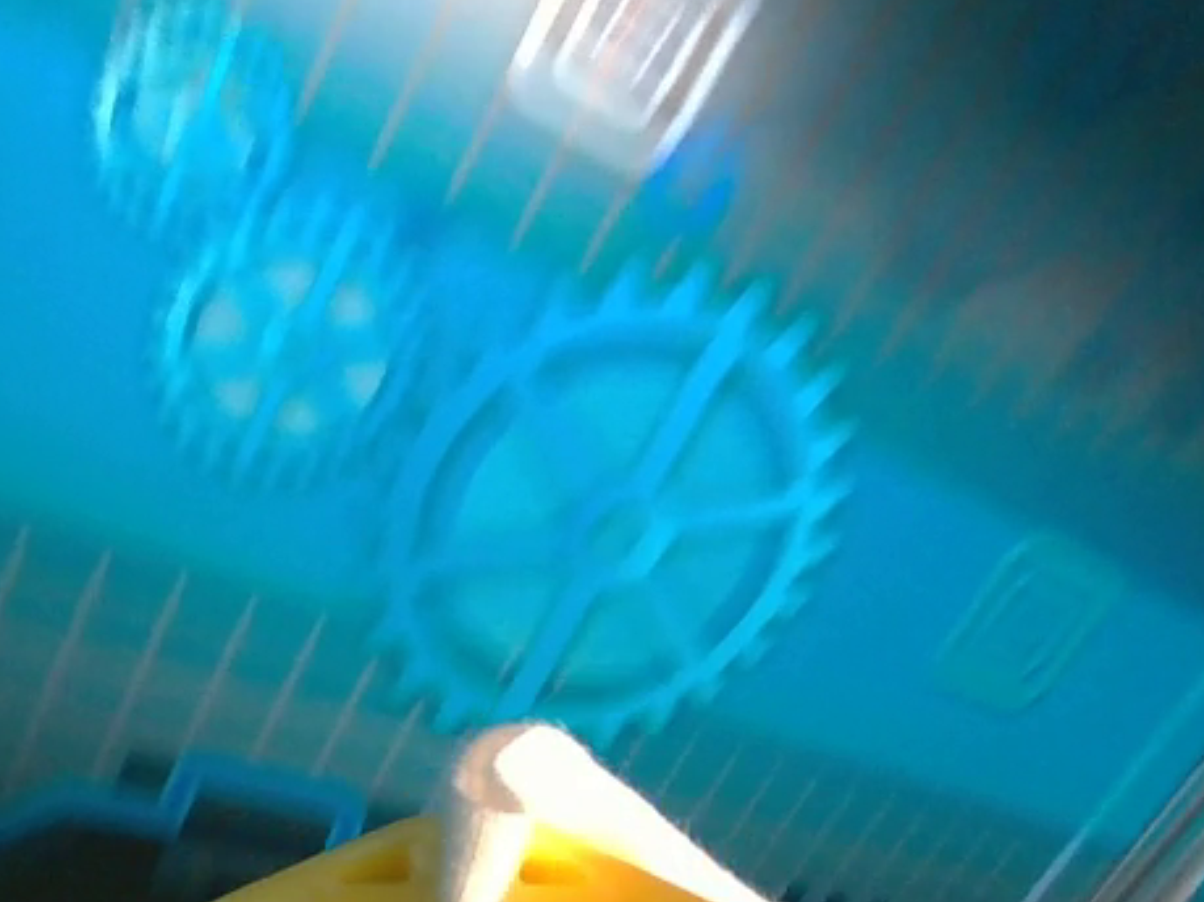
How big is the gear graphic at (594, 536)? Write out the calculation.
True size ≈ 28.1 cm
Endpoints: (433, 698), (804, 327)
Size in the image = √((804 - 433)² + (698 - 327)²) = 525 px
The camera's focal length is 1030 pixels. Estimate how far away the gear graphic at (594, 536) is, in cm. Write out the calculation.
Distance from the camera = focal length × true size / size in the image = 1030 × 28.1 / 525 = 55.1 cm
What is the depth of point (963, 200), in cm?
52.8
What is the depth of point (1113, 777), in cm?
77.7
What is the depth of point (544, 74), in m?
0.442
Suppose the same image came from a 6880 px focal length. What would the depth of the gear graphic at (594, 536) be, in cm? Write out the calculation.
Distance from the camera = focal length × true size / size in the image = 6880 × 28.1 / 525 = 368.2 cm
